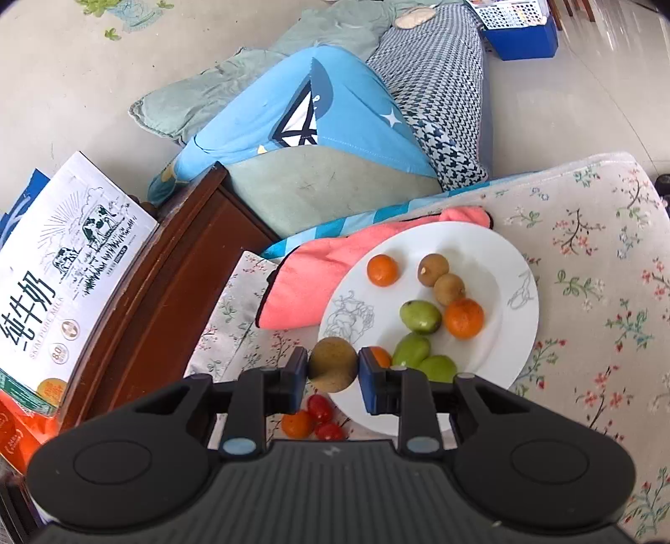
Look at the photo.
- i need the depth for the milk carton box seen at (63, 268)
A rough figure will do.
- About 13 in
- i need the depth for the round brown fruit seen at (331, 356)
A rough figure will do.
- About 5 in
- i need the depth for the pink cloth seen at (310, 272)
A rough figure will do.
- About 15 in
